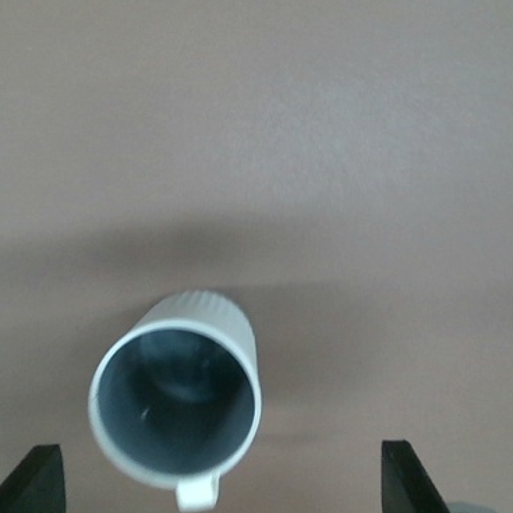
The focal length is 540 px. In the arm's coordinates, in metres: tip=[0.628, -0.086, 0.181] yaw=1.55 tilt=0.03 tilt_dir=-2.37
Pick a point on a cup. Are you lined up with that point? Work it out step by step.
Cup: at (176, 392)
Where the gripper would land: (238, 356)
Error right in the picture ≈ -0.045 m
Error up in the picture ≈ -0.047 m
Picture right, in the arm's axes = (cos(yaw), sin(yaw)) = (cos(1.55), sin(1.55)) = (0.021, 1.000)
Picture up, in the arm's axes = (-sin(yaw), cos(yaw)) = (-1.000, 0.021)
Move = error right · picture right + error up · picture up = -0.045 · (0.021, 1.000) + (-0.047) · (-1.000, 0.021) = (0.046, -0.046) m
Target = tip + move = (0.628, -0.086) + (0.046, -0.046) = (0.674, -0.132) m
Distance to move = √(0.046² + (-0.046)²) = 0.065 m
Lined up (within 0.02 m)? 0.065 ≥ 0.02, so no
